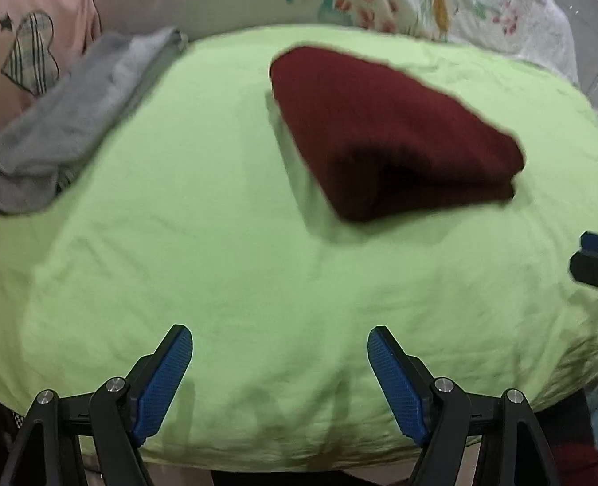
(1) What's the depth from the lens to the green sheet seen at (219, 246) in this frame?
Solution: 19.0 cm
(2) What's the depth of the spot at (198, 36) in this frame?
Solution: 47.0 cm
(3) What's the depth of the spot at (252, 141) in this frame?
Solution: 26.9 cm
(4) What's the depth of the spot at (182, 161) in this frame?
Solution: 25.7 cm
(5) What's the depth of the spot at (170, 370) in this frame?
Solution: 8.6 cm
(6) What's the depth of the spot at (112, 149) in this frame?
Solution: 29.3 cm
